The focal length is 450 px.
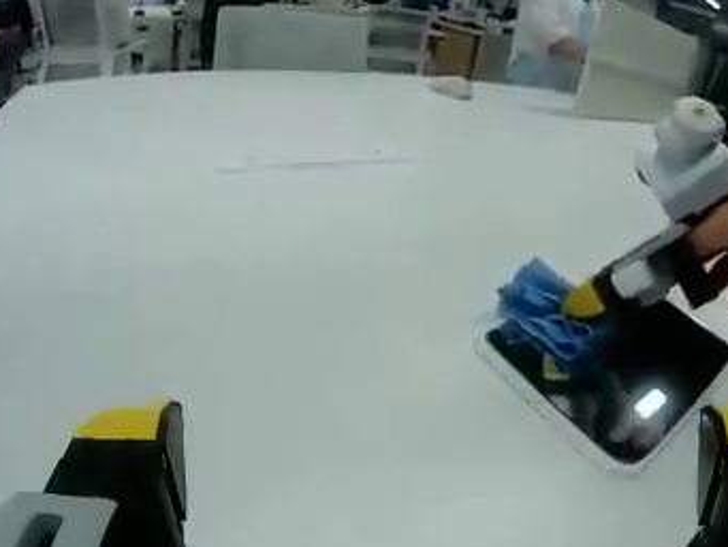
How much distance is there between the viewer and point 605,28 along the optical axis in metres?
1.011

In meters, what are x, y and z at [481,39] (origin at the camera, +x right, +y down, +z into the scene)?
(1.228, -2.556, 4.359)

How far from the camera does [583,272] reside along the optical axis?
1.531ft

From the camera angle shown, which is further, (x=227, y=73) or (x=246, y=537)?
(x=227, y=73)

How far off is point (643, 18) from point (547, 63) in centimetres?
55.9

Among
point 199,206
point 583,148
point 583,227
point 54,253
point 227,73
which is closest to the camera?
point 54,253

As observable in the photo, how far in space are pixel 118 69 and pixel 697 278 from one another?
2.152m

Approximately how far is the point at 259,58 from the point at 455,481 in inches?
47.96

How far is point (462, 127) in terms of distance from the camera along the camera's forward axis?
0.910 m

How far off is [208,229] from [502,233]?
1.121 feet

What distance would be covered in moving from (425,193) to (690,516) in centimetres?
49.5

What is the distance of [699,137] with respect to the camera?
22.4 centimetres

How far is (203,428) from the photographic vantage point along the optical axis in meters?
0.272

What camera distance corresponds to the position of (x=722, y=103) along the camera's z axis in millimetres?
1691

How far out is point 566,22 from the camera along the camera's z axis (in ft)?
4.754

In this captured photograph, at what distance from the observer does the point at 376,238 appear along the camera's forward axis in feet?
1.611

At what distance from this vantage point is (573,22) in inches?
56.96

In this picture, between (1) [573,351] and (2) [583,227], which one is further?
(2) [583,227]

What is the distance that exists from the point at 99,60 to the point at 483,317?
200.2 cm

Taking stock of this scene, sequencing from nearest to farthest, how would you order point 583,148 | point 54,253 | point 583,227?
point 54,253 < point 583,227 < point 583,148

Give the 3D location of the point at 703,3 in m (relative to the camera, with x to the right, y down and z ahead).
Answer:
(4.465, -3.604, 3.979)

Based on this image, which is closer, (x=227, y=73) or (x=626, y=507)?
(x=626, y=507)

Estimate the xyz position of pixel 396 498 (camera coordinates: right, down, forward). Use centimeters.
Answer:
(1.4, 13.4, 24.4)
